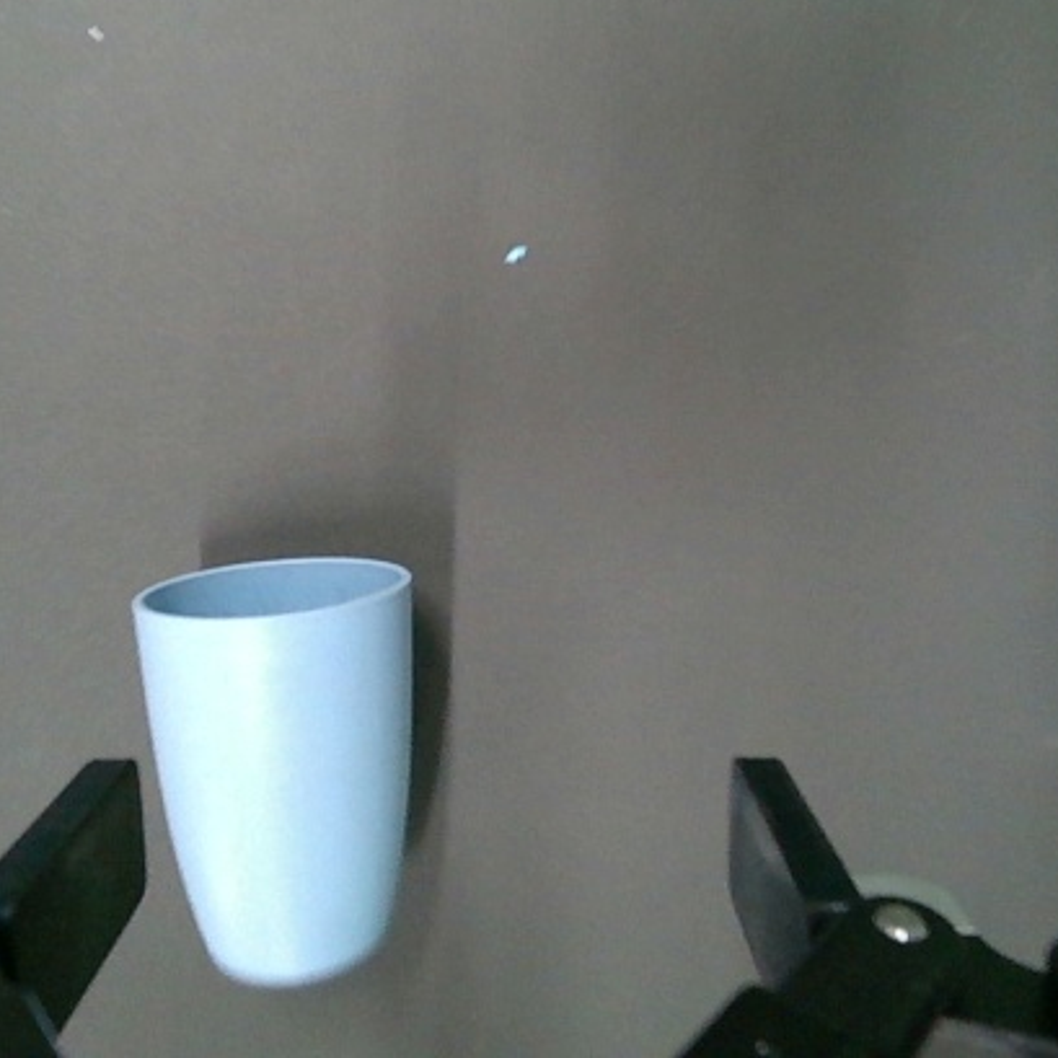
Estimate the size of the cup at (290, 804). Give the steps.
Real size ≈ 12.0 cm
Edges: (269, 562), (307, 985)
Size in pixels = √((307 - 269)² + (985 - 562)²) = 425 px
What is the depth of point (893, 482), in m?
0.361
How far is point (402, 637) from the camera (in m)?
0.279
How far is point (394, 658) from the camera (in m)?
0.272
